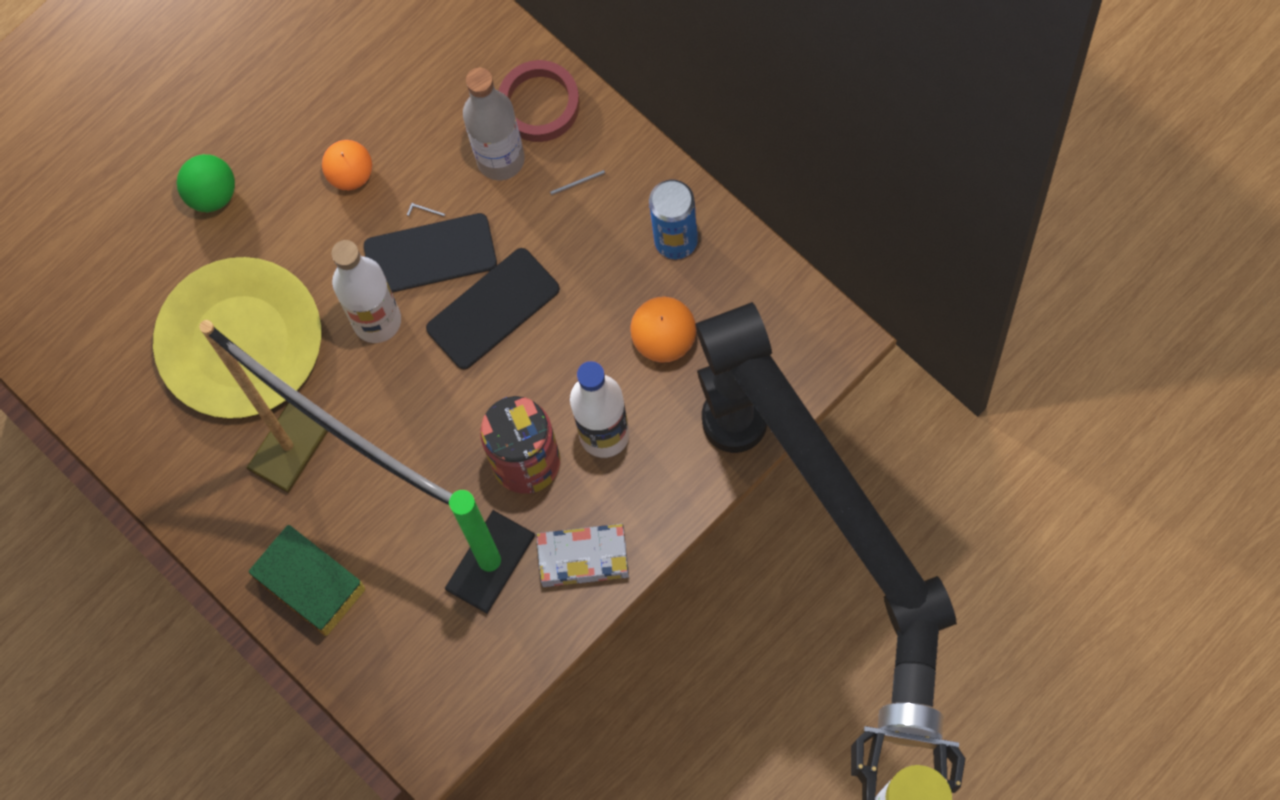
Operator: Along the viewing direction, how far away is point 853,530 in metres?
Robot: 2.68 metres
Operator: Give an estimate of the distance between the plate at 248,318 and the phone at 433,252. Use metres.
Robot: 0.24 metres
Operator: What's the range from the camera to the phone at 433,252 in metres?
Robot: 2.99 metres
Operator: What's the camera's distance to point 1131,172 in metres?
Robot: 3.90 metres
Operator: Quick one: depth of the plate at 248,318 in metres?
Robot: 2.98 metres
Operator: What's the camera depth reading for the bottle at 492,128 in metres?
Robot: 2.88 metres
